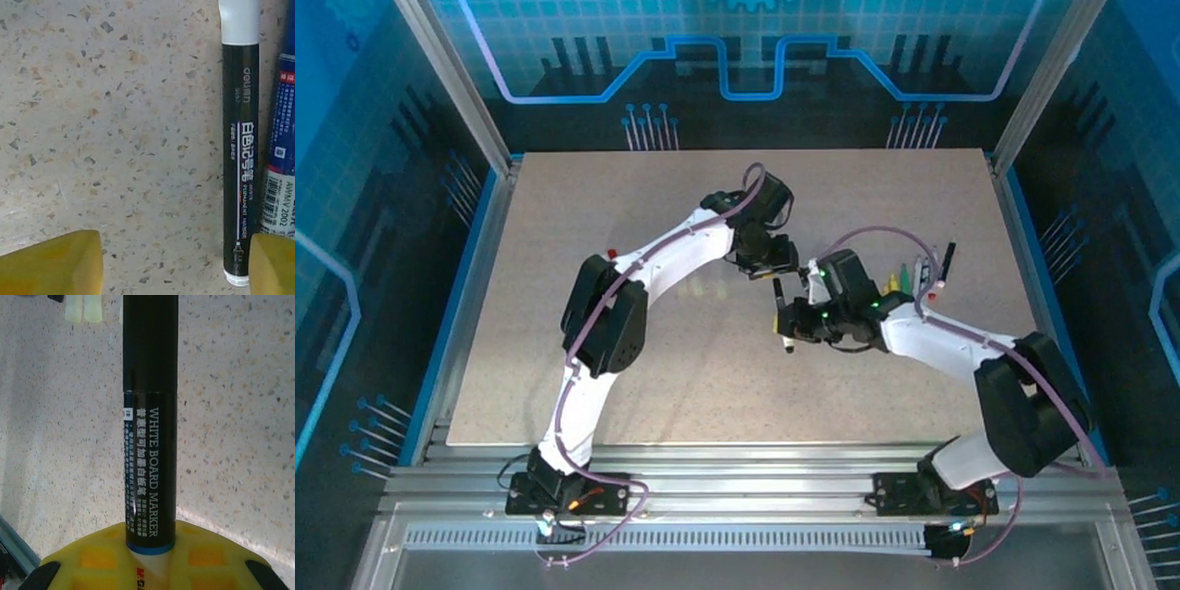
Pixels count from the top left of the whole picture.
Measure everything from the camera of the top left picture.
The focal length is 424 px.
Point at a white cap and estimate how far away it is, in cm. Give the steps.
Pixel: (240, 3)
Edges: (218, 3), (258, 3)
Size in the image = 258 - 218 = 40 px
True size ≈ 1.5 cm
Distance from the camera = focal length * true size / size in the image = 424 * 1.5 / 40 = 15.9 cm
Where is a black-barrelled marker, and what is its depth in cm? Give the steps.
Pixel: (240, 155)
Edges: (222, 124), (258, 124)
Size in the image = 258 - 222 = 36 px
True size ≈ 1.5 cm
Distance from the camera = focal length * true size / size in the image = 424 * 1.5 / 36 = 17.7 cm
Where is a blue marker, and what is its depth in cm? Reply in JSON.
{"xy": [286, 155], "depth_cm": 18.2}
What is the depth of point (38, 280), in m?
0.069
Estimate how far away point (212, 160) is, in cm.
18.8
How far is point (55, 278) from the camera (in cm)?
6.9
